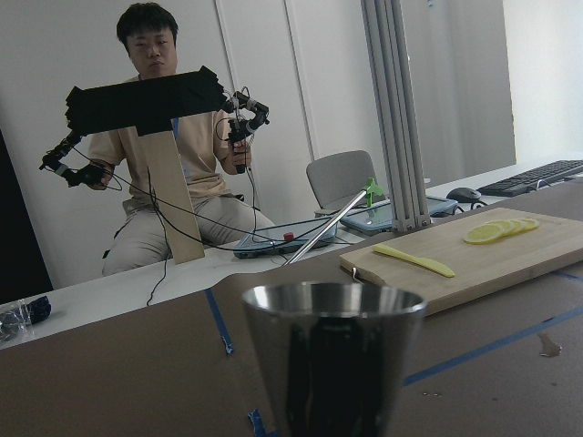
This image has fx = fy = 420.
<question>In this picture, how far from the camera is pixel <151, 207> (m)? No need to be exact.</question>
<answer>Maybe 1.67 metres.</answer>
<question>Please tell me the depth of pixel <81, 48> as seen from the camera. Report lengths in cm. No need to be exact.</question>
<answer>Depth: 224 centimetres.</answer>
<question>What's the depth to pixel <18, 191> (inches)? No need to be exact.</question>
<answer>About 85 inches.</answer>
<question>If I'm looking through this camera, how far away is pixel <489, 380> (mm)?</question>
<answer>The depth is 357 millimetres.</answer>
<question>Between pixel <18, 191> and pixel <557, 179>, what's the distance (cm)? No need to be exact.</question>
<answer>approx 239 centimetres</answer>
